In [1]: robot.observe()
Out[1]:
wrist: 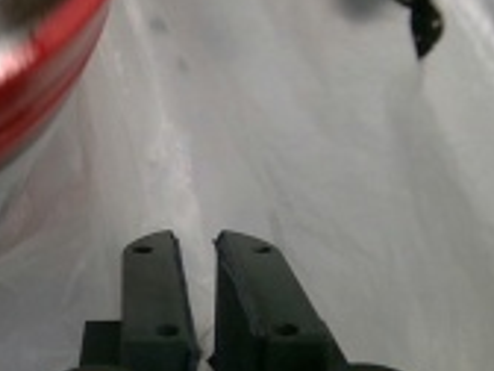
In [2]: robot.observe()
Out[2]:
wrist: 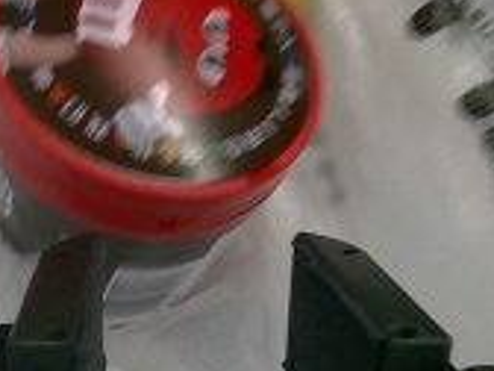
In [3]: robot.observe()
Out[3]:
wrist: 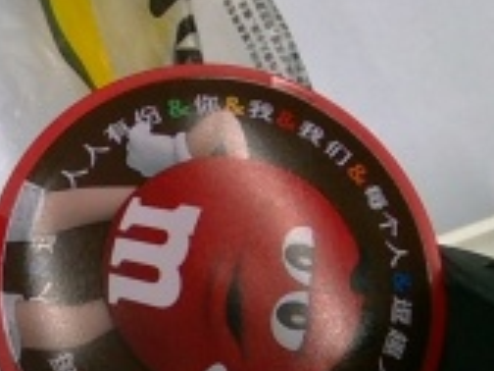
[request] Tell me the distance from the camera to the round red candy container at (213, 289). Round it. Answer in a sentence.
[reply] By my estimate, the round red candy container at (213, 289) is 8 cm from the camera.
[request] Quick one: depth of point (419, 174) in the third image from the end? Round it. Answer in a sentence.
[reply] Seen from the camera, point (419, 174) in the third image from the end lies at a depth of 18 cm.
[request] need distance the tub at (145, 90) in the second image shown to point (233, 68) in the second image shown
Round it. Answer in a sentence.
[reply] The Euclidean distance from the tub at (145, 90) in the second image shown to point (233, 68) in the second image shown measures 2 cm.
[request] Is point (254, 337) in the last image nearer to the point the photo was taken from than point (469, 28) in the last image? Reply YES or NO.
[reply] YES.
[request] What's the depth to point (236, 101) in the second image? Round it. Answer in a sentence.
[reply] Point (236, 101) in the second image sits 12 cm from the camera.
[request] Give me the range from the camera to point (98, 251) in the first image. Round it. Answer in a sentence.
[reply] The distance from the camera to point (98, 251) in the first image is 10 cm.
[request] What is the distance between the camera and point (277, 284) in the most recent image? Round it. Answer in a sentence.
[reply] The camera is separated from point (277, 284) in the most recent image by 8 cm.
